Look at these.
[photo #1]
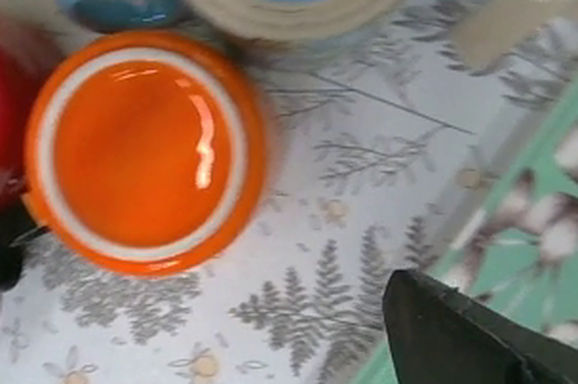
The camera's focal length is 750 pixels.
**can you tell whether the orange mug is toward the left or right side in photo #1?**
left

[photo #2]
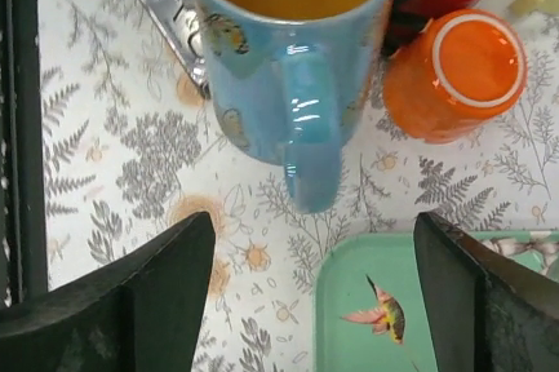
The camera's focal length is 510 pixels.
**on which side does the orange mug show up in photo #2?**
right

